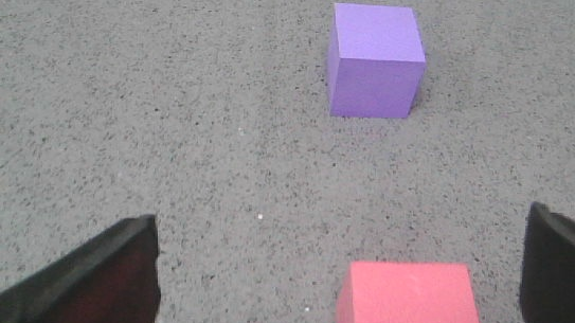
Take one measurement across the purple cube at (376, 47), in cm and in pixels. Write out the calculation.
True size: about 8.3 cm
Edge pixels: (373, 116), (379, 5)
Size in pixels = sqrt((379 - 373)^2 + (116 - 5)^2) = 111 px
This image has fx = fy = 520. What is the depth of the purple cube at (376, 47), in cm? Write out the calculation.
Distance = focal length * true size / size in pixels = 520 * 8.3 / 111 = 38.9 cm
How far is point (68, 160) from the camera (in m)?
0.338
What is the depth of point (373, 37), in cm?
36.6
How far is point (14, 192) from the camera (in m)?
0.318
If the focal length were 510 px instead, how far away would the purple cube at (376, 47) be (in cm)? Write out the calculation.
Distance = focal length * true size / size in pixels = 510 * 8.3 / 111 = 38.1 cm
